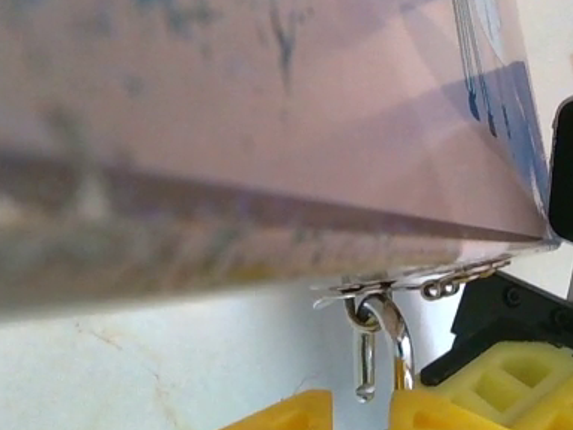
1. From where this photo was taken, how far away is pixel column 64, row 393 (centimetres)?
about 11.7 centimetres
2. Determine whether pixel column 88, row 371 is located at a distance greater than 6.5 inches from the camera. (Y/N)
N
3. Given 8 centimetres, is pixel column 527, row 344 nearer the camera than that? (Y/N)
N
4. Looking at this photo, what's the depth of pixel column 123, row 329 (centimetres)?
about 13.1 centimetres
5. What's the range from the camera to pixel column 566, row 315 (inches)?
about 6.6 inches
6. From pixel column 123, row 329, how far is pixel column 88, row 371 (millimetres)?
about 12 millimetres
